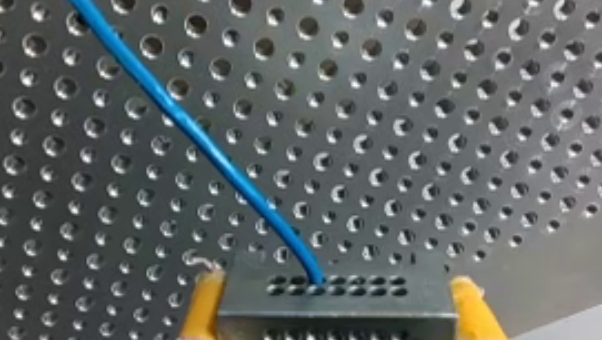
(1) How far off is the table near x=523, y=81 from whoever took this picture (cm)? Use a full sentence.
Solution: The table near x=523, y=81 has a depth from the camera of 29.6 cm.
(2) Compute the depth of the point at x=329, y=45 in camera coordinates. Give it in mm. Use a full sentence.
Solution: From where the picture was taken, the point at x=329, y=45 is about 280 mm away.
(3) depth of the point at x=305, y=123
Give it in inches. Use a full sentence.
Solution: From the viewpoint of this photo, the point at x=305, y=123 is 11.9 in away.
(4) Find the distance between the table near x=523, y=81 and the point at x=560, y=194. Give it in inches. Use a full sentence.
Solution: As the crow flies, the table near x=523, y=81 to the point at x=560, y=194 is 2.7 in.
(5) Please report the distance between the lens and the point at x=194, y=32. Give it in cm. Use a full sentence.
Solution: The distance from the camera to the point at x=194, y=32 is 27.6 cm.
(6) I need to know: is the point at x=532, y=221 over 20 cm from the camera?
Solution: Yep
